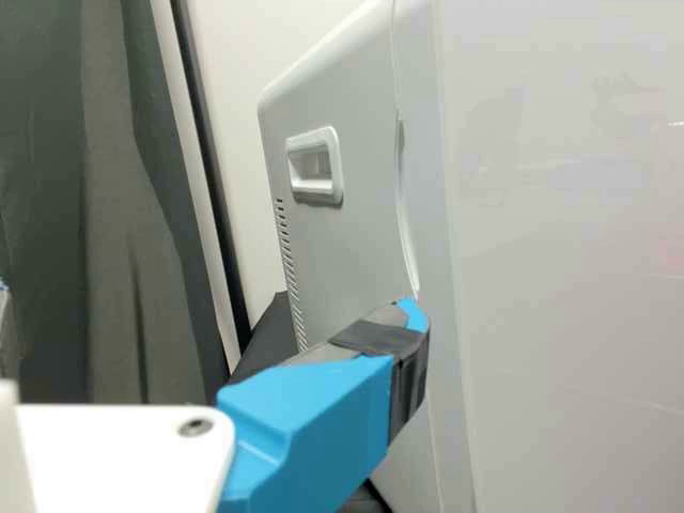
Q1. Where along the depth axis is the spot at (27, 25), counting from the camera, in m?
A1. 0.709 m

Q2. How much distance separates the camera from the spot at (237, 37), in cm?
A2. 83.0 cm

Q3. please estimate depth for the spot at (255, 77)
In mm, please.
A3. 838 mm

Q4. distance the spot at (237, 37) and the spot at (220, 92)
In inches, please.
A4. 3.8 in

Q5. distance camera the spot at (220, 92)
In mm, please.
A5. 861 mm

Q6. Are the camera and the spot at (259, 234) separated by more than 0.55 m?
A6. yep

